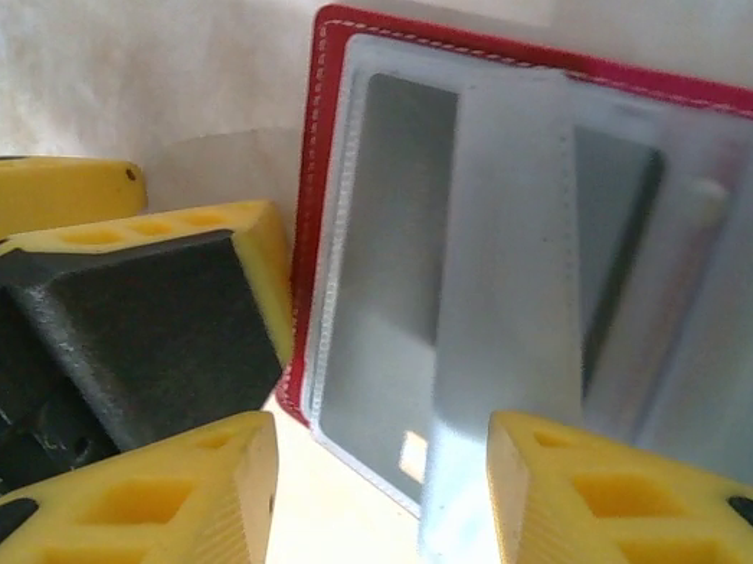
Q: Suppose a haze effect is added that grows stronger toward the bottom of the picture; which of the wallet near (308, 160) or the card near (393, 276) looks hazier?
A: The card
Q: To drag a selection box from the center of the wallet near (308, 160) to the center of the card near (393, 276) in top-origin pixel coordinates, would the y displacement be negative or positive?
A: Positive
